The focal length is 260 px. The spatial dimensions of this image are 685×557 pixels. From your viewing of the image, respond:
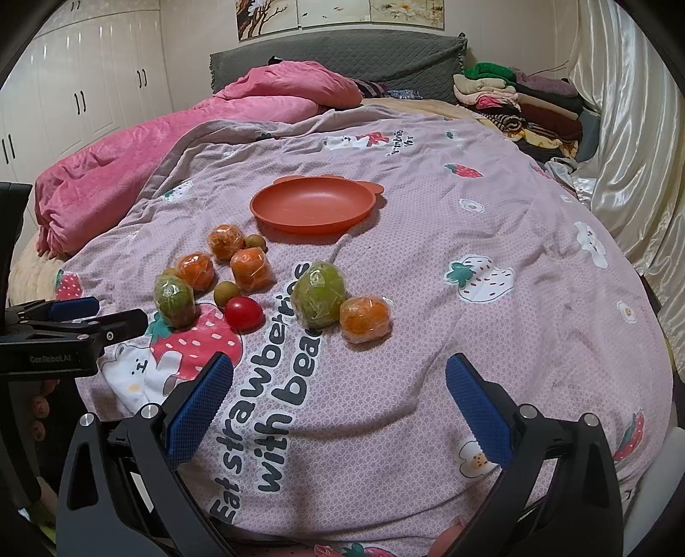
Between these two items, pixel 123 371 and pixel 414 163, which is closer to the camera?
pixel 123 371

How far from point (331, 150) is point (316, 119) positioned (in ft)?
0.586

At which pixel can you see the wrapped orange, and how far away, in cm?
(364, 319), 18.3 cm

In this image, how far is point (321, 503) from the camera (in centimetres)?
11.9

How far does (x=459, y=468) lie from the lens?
0.401ft

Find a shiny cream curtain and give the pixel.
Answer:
(633, 150)

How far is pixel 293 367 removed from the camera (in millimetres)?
179

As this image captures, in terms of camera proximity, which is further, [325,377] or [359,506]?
[325,377]

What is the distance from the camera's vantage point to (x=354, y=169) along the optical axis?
0.395 metres

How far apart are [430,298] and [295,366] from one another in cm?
11.9

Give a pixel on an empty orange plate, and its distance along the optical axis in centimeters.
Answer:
(310, 207), 33.0 centimeters

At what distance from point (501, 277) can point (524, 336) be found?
0.065 m

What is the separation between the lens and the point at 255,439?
142 millimetres

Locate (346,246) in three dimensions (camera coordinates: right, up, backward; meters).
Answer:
(0.007, 0.037, -0.264)

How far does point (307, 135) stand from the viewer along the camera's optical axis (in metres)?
0.584

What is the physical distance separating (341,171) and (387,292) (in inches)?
10.08

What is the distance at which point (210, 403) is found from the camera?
0.086 metres

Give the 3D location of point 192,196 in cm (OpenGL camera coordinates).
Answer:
(-25.6, 15.1, -39.0)

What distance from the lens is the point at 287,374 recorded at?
6.88 inches

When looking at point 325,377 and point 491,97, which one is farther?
point 491,97

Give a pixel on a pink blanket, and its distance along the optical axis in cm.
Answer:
[171,141], 43.0 cm
